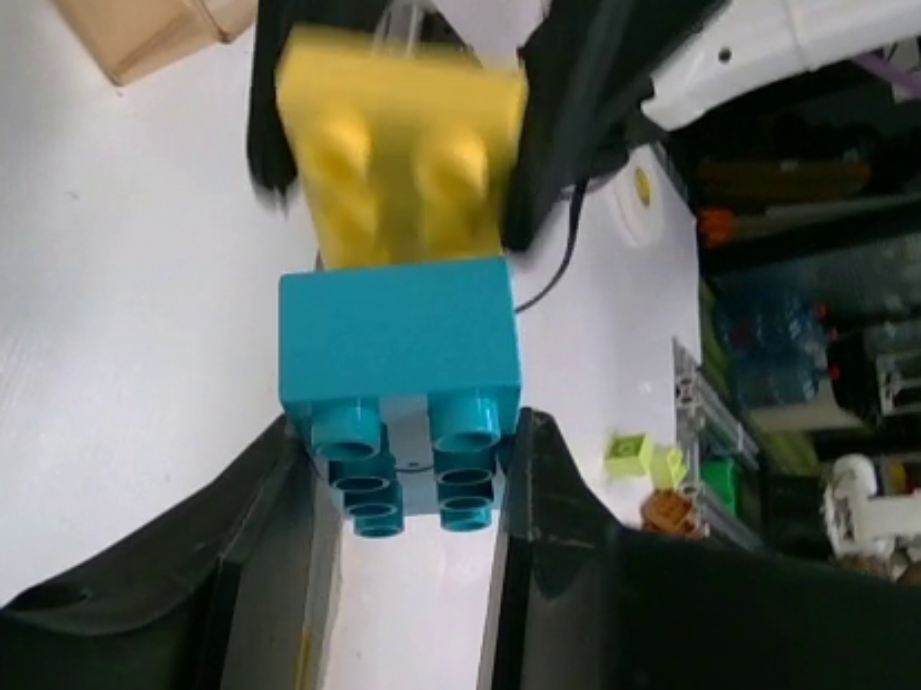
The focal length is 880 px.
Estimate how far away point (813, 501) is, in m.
1.033
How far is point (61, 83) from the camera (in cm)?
34.0
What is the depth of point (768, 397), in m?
4.173
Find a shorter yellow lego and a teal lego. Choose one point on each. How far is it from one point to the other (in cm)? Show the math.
Shorter yellow lego: pixel (403, 136), depth ≈ 11.6 cm
Teal lego: pixel (403, 379), depth ≈ 11.8 cm
Gap in the image plane ≈ 3.2 cm
Depth gap = 11.8 - 11.6 = 0.2 cm
Total distance = √(gap in the image plane² + depth gap²) = √(3.2² + 0.2²) = 3.2 cm
